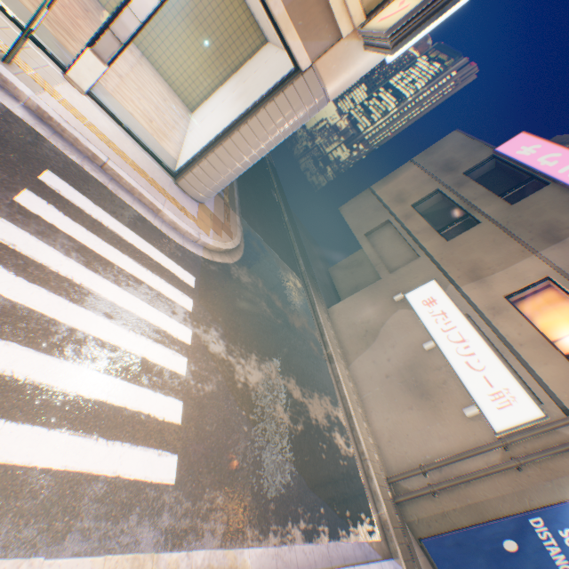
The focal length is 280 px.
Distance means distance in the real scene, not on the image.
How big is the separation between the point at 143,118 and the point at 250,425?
8.85 meters

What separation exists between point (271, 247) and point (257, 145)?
6.31 meters

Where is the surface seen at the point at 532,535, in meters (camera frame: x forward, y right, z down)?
(8.01, 6.97, 7.07)

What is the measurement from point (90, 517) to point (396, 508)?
376 inches

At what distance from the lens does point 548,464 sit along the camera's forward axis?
7984 mm

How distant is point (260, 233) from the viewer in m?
13.2

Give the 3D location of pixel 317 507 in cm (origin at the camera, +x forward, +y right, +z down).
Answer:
(598, 70, 468)

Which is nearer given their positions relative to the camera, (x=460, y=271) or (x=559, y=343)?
(x=559, y=343)

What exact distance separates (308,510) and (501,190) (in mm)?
16598

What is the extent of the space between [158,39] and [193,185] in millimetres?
8127

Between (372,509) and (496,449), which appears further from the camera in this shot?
(496,449)

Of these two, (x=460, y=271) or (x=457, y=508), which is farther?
(x=460, y=271)

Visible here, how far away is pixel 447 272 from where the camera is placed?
506 inches

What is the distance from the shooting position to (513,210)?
12711 millimetres

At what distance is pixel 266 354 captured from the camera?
7.58 m

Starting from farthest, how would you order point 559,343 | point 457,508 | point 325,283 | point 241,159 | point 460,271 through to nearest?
1. point 325,283
2. point 460,271
3. point 559,343
4. point 457,508
5. point 241,159

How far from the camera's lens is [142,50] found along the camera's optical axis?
37.5ft

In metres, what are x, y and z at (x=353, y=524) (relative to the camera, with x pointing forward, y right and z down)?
(6.81, 1.65, 5.74)

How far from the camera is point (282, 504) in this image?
202 inches

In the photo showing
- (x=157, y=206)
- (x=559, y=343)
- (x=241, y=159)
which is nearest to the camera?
(x=157, y=206)

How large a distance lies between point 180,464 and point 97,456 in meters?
1.14

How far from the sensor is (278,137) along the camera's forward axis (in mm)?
7605

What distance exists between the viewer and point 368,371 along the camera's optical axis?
12.4 meters
